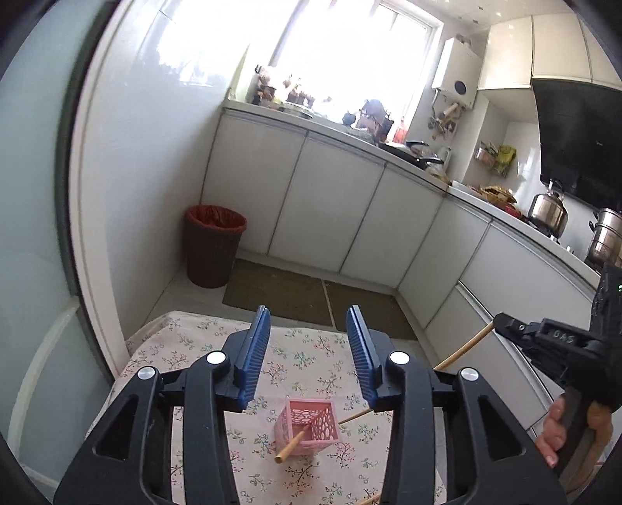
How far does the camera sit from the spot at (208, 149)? 0.921 meters
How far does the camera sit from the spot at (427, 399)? 0.056 meters
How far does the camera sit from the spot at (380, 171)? 1.073 meters
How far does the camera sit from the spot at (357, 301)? 1.290 meters
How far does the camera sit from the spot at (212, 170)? 0.999 meters
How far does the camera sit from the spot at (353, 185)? 1.097 meters
